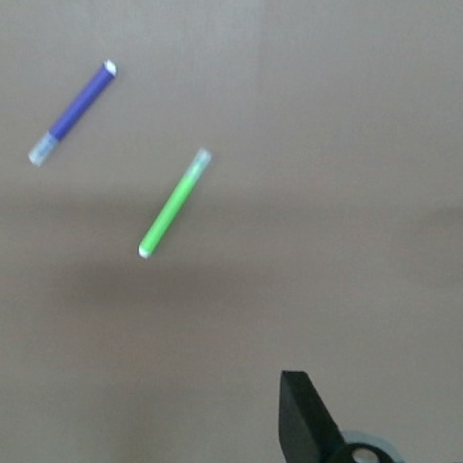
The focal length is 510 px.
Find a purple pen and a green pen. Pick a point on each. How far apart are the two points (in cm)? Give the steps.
Purple pen: pixel (101, 80), depth ≈ 52.6 cm
Green pen: pixel (199, 166), depth ≈ 54.6 cm
Difference across the image ≈ 13.4 cm
Depth difference = 54.6 - 52.6 = 2.0 cm
Total distance = √(difference across the image² + depth difference²) = √(13.4² + 2.0²) = 13.5 cm
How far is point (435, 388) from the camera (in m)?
0.60
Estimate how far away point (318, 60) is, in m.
0.53
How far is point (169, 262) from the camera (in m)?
0.57
